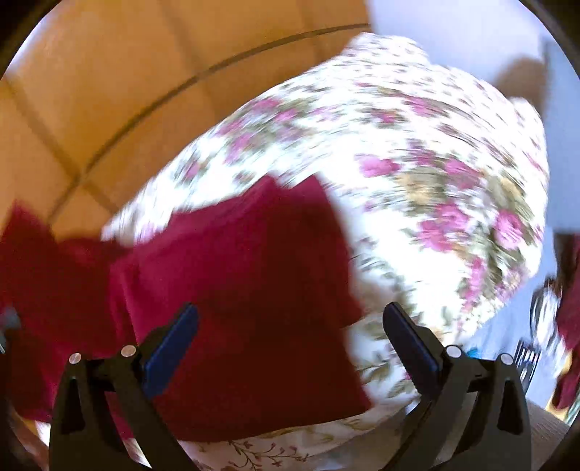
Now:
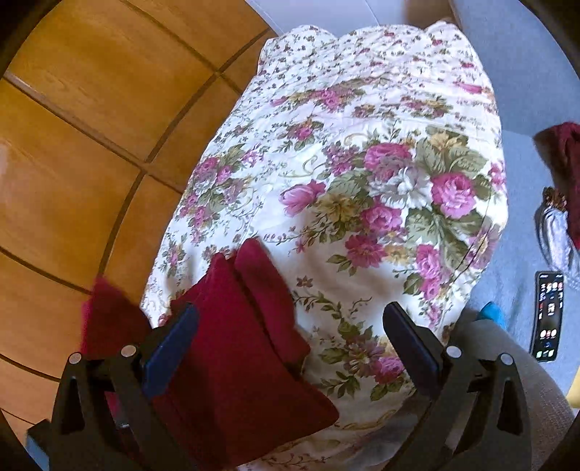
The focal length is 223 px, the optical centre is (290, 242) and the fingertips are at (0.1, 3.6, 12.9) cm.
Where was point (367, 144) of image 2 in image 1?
[446, 155]
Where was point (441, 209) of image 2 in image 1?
[496, 235]
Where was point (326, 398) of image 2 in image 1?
[358, 380]
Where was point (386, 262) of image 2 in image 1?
[451, 255]
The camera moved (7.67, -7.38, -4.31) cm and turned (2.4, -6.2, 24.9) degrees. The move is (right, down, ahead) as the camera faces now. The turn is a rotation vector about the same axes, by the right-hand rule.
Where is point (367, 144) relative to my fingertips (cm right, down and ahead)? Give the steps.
Same point in image 1: (446, 155)
Lens distortion: too large to triangulate
Depth ≈ 27.2 cm
Right of the camera ≈ 10.5 cm
Down from the camera ≈ -13.4 cm
From the fingertips = (right, down, depth) - fingertips = (10.5, -13.4, 27.2) - (0.1, 3.6, 12.9) = (10.4, -17.0, 14.3) cm
Would closing now pinch that exact spot? no
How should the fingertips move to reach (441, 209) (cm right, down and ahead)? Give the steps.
Same point in image 1: (496, 235)
Lens distortion: too large to triangulate
Depth ≈ 19.9 cm
Right of the camera ≈ 16.4 cm
Down from the camera ≈ -3.6 cm
From the fingertips = (right, down, depth) - fingertips = (16.4, -3.6, 19.9) - (0.1, 3.6, 12.9) = (16.3, -7.2, 7.0) cm
Would closing now pinch that exact spot? no
